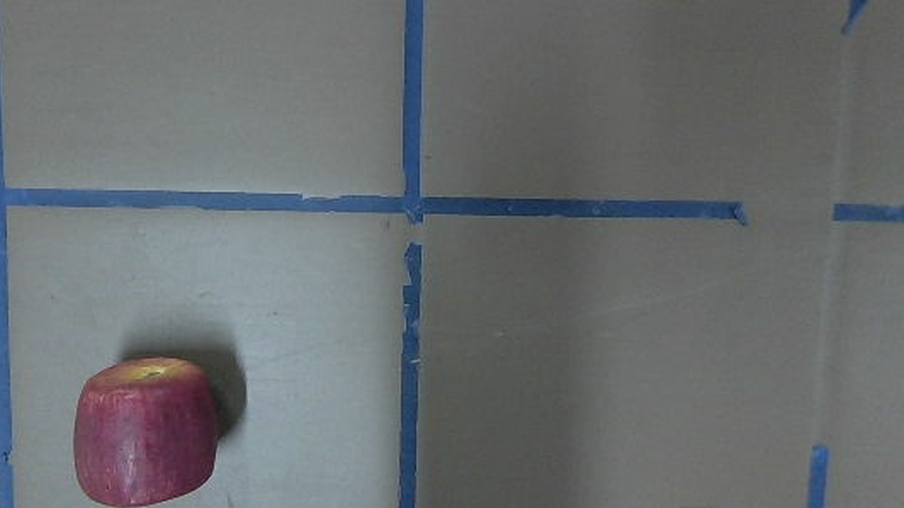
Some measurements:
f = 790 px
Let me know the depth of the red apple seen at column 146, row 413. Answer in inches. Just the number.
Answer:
15.7
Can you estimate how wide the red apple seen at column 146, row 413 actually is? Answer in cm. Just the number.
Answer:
7.1
